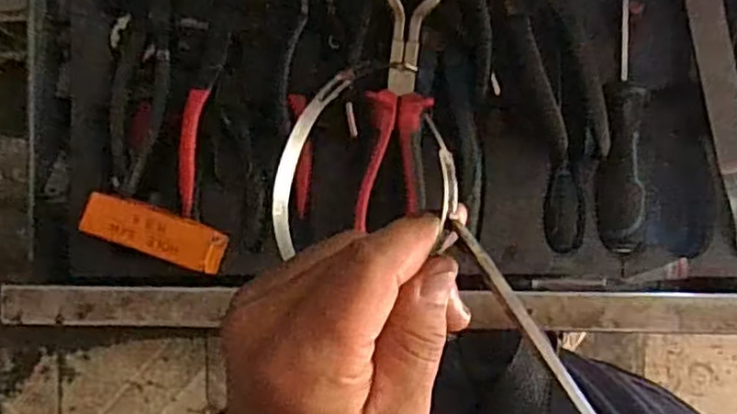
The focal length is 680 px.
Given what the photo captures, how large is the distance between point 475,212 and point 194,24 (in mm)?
218

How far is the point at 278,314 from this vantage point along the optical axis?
23.4 centimetres

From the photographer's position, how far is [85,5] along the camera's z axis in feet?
1.53

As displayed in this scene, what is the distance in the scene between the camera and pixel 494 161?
1.425 feet

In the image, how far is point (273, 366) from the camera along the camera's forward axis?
227 mm

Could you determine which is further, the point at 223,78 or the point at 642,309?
the point at 223,78

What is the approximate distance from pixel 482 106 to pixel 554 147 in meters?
0.05

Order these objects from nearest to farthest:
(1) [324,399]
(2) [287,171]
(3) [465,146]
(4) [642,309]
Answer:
1. (1) [324,399]
2. (2) [287,171]
3. (4) [642,309]
4. (3) [465,146]

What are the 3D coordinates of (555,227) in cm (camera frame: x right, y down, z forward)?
(12.1, 1.3, 42.7)

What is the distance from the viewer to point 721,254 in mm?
415

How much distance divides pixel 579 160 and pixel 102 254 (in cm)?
32.0

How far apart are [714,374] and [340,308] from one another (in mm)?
1320

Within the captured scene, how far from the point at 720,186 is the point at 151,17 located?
380 mm

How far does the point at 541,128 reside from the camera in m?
0.43

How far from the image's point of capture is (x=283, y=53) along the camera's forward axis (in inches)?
17.43

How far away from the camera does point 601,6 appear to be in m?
0.43

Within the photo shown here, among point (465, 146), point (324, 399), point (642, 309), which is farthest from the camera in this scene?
point (465, 146)

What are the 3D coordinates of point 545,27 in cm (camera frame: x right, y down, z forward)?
(11.5, -11.5, 43.0)

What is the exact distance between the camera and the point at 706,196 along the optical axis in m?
0.42

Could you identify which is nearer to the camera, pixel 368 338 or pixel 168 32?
pixel 368 338

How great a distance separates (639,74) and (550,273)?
14.6cm

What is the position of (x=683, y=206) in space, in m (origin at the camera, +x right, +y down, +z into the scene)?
(0.208, -0.001, 0.433)

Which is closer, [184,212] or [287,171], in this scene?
[287,171]
